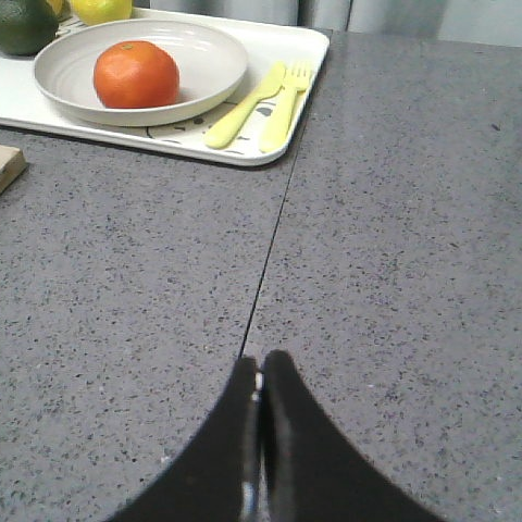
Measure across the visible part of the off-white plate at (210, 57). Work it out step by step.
True span ≈ 19.6 cm
Edge pixels: (34, 72), (244, 72)
Span in the image = 244 − 34 = 210 px
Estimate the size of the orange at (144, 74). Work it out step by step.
True span ≈ 7.0 cm
Edge pixels: (94, 74), (178, 74)
Span in the image = 178 − 94 = 84 px
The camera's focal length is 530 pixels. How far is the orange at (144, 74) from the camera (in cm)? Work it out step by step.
Depth = focal length × true span / span in the image = 530 × 7.0 / 84 = 44.2 cm
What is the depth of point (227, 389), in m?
0.096
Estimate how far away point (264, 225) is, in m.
0.386
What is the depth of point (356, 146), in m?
0.465
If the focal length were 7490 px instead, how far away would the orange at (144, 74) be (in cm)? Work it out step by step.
Depth = focal length × true span / span in the image = 7490 × 7.0 / 84 = 624.2 cm
